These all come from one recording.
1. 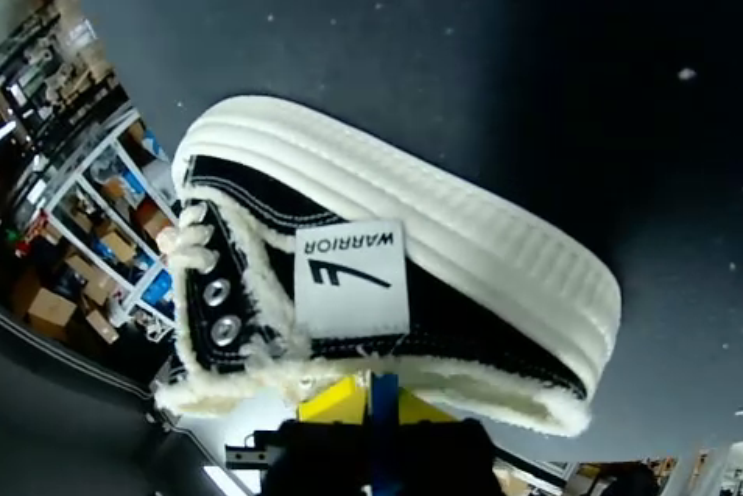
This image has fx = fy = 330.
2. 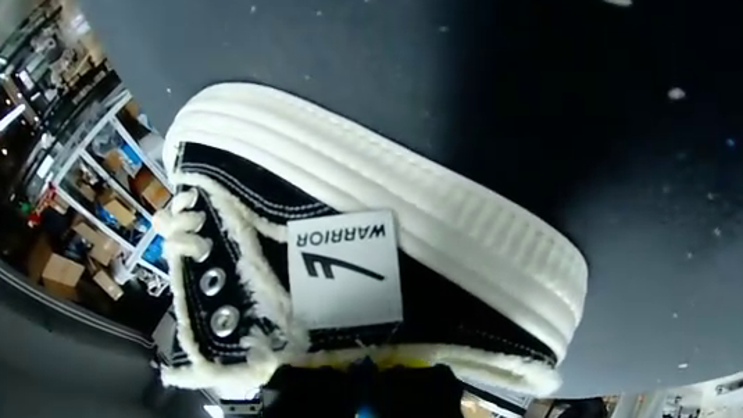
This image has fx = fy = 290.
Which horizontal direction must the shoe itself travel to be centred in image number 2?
right

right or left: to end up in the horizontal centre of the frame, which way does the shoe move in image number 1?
left

